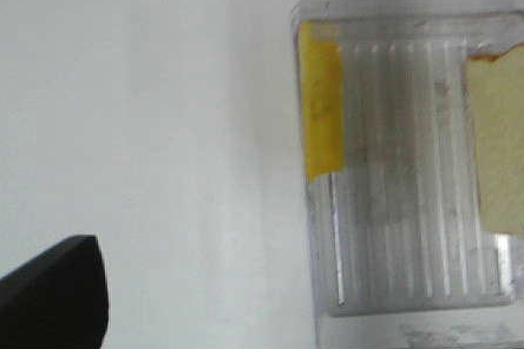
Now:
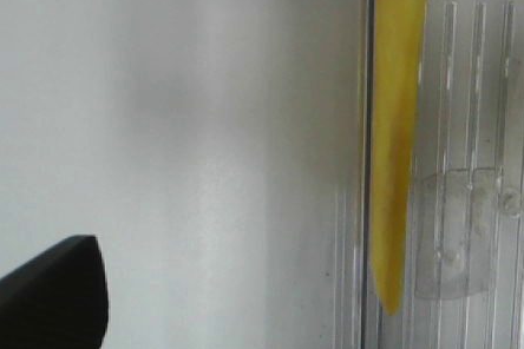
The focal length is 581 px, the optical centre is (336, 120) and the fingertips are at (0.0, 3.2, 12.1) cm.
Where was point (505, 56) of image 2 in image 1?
[393, 76]
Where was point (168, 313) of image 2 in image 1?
[201, 240]
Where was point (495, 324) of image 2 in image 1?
[409, 242]
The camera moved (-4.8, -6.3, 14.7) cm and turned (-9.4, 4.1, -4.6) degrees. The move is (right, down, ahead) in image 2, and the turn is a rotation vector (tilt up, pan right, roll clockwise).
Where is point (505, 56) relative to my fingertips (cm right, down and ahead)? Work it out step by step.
Match in image 1: (393, 76)
Lens distortion: small
With the camera's turn undone = (393, 76) rotated by (9.4, -4.1, 4.6) degrees = (359, -18)
Parallax in x = 359 − 505 = -146 px
Pixels from centre = 359 − 336 = 23 px
Depth = (focal length × move right − pixels from centre × move ahead) ÷ parallax = (581 × (-4.8) − 23 × 14.7) ÷ (-146) = (-2788.8 − 338.1) ÷ (-146) = -3126.9 ÷ (-146) = 21.4 cm
Right of the camera = (x − centre x) × depth ÷ focal length = (505 − 336) × 21.4 ÷ 581 = 6.2 cm
Down from the camera = (y − centre y) × depth ÷ focal length = (56 − 120) × 21.4 ÷ 581 = -2.4 cm
From the fingertips = (right, down, depth) − fingertips = (6.2, -2.4, 21.4) − (0.0, 3.2, 12.1) = (6.2, -5.6, 9.3) cm
Between the fingers? no
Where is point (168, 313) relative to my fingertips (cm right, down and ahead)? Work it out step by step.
Match in image 1: (201, 240)
Lens distortion: small
With the camera's turn undone = (201, 240) rotated by (9.4, -4.1, 4.6) degrees = (154, 132)
Parallax in y = 132 − 313 = -181 px
Pixels from centre = 132 − 120 = 12 px
Depth = (focal length × move down − pixels from centre × move ahead) ÷ parallax = (581 × (-6.3) − 12 × 14.7) ÷ (-181) = (-3660.3 − 176.4) ÷ (-181) = -3836.7 ÷ (-181) = 21.2 cm
Right of the camera = (x − centre x) × depth ÷ focal length = (168 − 336) × 21.2 ÷ 581 = -6.1 cm
Down from the camera = (y − centre y) × depth ÷ focal length = (313 − 120) × 21.2 ÷ 581 = 7.0 cm
From the fingertips = (right, down, depth) − fingertips = (-6.1, 7.0, 21.2) − (0.0, 3.2, 12.1) = (-6.1, 3.8, 9.1) cm
Between the fingers? no
